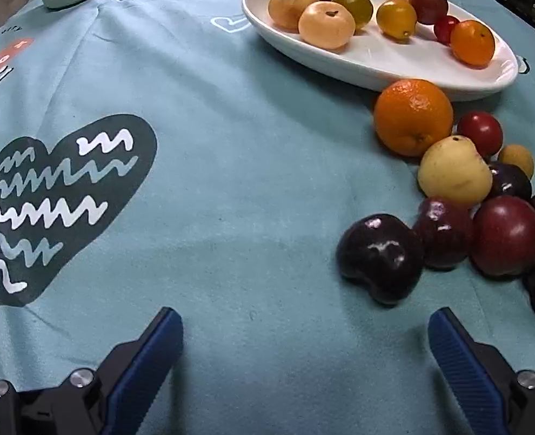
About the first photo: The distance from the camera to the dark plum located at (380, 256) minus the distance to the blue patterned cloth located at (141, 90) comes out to -3.9in.
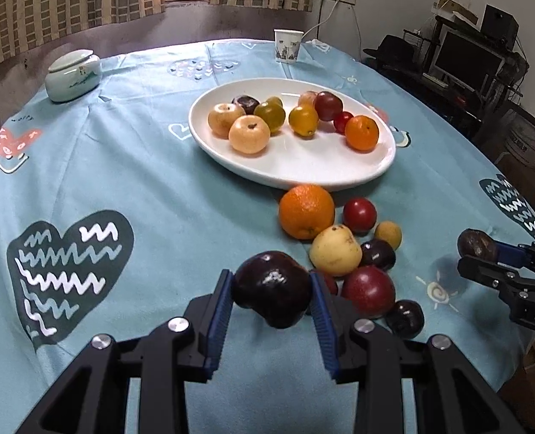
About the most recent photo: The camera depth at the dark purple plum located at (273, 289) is 4.1in.
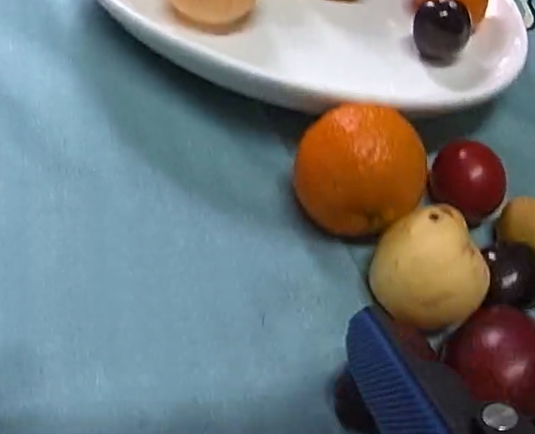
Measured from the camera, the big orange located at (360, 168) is 6.1in away.
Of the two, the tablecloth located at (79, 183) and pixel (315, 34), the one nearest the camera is the tablecloth located at (79, 183).
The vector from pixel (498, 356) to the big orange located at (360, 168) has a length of 2.8in.
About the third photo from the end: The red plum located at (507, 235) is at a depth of 4.6in.
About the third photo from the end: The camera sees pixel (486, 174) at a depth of 5.3in.
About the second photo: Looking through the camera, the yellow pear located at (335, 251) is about 7.0in away.
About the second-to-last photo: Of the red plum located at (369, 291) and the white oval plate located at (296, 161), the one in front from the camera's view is the red plum.
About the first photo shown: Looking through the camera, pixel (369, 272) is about 4.8in away.
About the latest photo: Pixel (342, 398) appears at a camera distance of 5.7in.
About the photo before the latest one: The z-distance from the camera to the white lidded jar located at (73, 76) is 13.7in.
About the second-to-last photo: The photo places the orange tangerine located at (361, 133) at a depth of 11.4in.
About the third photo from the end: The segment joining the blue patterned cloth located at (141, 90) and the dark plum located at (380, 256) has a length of 7.8in.
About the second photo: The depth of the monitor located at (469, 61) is 36.6in.
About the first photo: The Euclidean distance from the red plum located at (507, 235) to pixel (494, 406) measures 3.4in.
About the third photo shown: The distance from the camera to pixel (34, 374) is 5.1in.
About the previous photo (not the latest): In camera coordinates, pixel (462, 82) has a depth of 40.4in.
